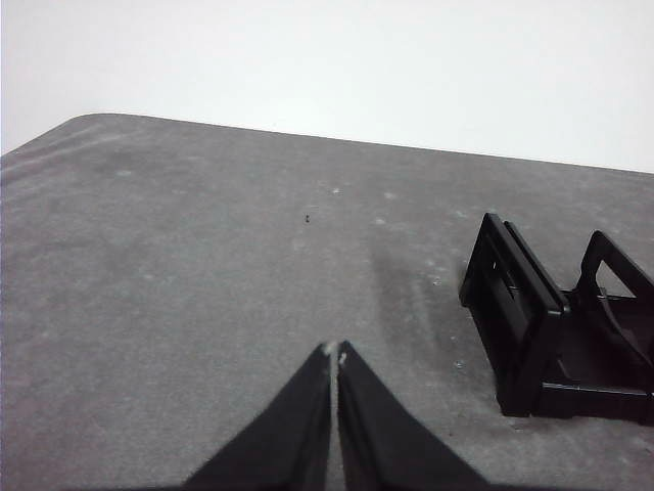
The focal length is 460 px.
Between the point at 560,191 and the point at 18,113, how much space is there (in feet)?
2.633

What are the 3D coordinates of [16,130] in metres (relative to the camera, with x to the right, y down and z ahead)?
(-0.498, -0.182, 0.730)

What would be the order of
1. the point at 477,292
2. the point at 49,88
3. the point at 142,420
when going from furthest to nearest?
the point at 49,88 > the point at 477,292 > the point at 142,420

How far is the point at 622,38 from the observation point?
2.050ft

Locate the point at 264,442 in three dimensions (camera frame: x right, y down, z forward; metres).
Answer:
(-0.012, 0.033, 0.077)

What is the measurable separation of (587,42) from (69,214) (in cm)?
66.6

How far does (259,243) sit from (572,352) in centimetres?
26.5

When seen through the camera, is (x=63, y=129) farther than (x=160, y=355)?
Yes

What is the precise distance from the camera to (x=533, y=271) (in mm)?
274

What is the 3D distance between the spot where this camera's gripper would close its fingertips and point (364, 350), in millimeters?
197

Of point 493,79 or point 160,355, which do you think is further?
point 493,79

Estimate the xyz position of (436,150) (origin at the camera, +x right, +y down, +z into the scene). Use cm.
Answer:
(15.8, -14.7, 71.6)

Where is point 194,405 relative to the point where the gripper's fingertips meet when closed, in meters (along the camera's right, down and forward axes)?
(-0.079, 0.060, 0.138)

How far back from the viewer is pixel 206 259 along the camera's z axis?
0.390 meters

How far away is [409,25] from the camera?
62.9 cm

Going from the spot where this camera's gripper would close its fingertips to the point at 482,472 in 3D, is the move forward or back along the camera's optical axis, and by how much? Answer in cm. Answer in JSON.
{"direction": "forward", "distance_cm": 12.1}

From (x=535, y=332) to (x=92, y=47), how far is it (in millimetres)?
696

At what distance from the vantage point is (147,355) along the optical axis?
0.953ft

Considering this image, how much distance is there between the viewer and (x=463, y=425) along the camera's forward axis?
269 mm

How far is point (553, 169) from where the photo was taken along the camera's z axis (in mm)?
696

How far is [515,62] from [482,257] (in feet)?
1.397

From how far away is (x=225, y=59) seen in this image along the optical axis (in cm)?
66.4

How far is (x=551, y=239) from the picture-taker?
1.615 feet

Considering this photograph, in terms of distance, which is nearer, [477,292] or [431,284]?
[477,292]

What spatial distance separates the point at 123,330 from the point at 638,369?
13.19 inches

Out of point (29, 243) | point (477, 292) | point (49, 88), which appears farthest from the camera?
point (49, 88)

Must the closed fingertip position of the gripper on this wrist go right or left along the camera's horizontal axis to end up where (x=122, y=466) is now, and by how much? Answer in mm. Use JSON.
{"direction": "left", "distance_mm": 104}
